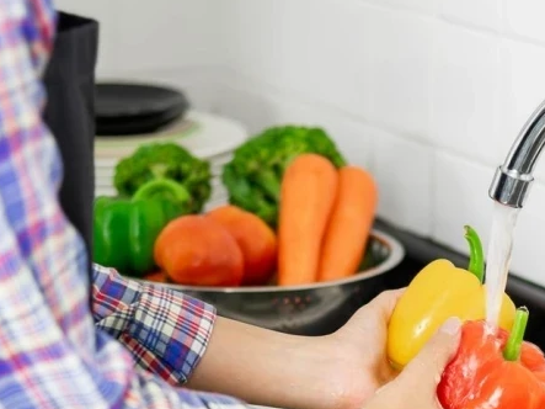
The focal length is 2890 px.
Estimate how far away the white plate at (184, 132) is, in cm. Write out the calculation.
Edge pixels: (94, 144), (248, 131)
True size ≈ 12.7 cm
Apparent size = sqrt((248 - 94)^2 + (144 - 131)^2) = 155 px
Depth = focal length * true size / apparent size = 2890 * 12.7 / 155 = 236.8 cm
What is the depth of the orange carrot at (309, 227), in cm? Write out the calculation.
Edge pixels: (314, 153), (292, 286)
True size ≈ 10.3 cm
Apparent size = sqrt((314 - 292)^2 + (286 - 153)^2) = 135 px
Depth = focal length * true size / apparent size = 2890 * 10.3 / 135 = 220.5 cm
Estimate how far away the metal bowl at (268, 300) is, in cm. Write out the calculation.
Edge pixels: (185, 294), (397, 240)
True size ≈ 16.1 cm
Apparent size = sqrt((397 - 185)^2 + (294 - 240)^2) = 219 px
Depth = focal length * true size / apparent size = 2890 * 16.1 / 219 = 212.5 cm
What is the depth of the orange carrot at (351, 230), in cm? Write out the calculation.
Edge pixels: (360, 167), (334, 280)
True size ≈ 8.9 cm
Apparent size = sqrt((360 - 334)^2 + (280 - 167)^2) = 116 px
Depth = focal length * true size / apparent size = 2890 * 8.9 / 116 = 221.7 cm
